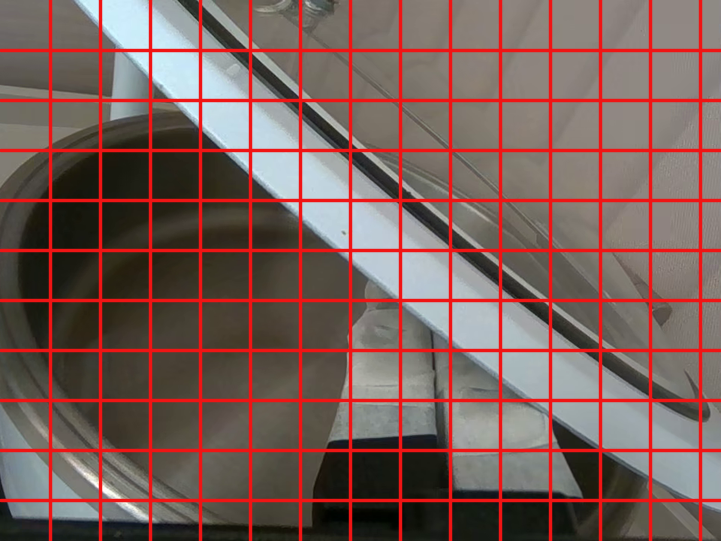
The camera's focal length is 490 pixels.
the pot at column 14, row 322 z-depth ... 0.15m
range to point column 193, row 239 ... 0.33m
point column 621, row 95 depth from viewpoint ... 0.36m
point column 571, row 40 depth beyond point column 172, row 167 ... 0.09m
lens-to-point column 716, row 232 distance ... 0.32m
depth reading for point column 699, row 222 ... 0.33m
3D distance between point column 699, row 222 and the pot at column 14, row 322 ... 0.39m
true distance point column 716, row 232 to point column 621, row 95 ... 0.12m
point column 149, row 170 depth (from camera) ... 0.29m
